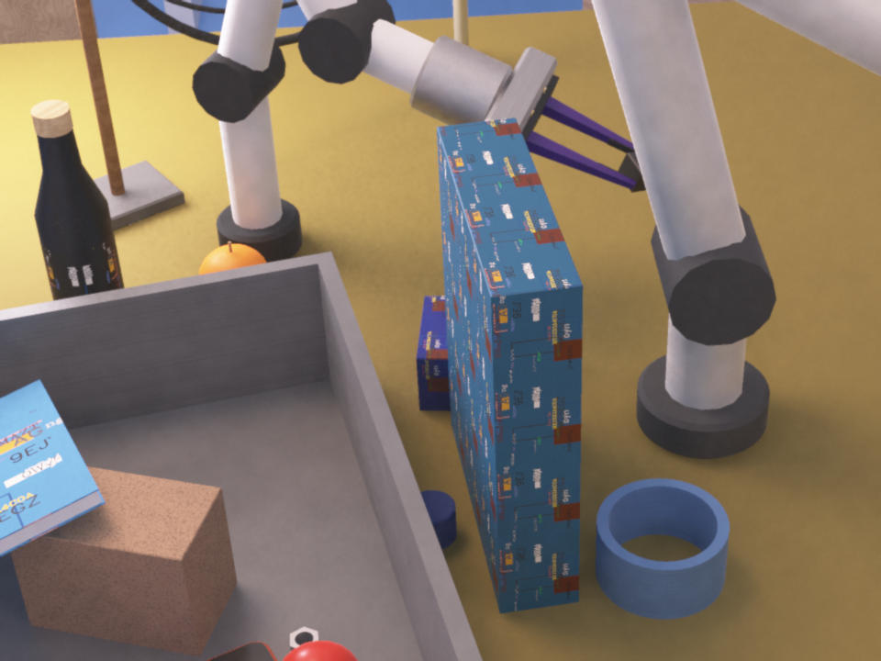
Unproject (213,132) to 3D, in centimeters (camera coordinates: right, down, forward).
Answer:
(-23.7, -20.6, 170.1)

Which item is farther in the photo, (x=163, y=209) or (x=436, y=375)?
(x=163, y=209)

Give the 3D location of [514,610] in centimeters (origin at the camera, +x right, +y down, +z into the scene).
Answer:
(5.2, 19.6, 114.3)

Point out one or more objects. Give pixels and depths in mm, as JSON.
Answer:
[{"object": "box", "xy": [513, 362], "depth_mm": 1010}]

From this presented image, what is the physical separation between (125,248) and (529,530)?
0.600m

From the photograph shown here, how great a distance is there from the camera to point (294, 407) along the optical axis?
4.364 ft

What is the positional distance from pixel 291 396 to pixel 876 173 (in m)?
0.632

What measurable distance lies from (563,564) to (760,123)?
2.309ft

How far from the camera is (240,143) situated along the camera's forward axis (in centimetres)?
143.2

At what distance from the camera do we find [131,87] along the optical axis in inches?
70.35

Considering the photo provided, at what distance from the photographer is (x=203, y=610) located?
3.652 ft

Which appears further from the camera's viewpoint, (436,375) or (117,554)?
(436,375)

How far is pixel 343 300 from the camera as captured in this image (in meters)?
1.245

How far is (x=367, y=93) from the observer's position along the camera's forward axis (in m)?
1.755

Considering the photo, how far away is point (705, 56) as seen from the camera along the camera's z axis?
1.789 meters

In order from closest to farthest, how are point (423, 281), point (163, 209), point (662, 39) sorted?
point (662, 39)
point (423, 281)
point (163, 209)

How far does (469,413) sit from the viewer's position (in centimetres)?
117.0

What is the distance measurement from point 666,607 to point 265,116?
576mm
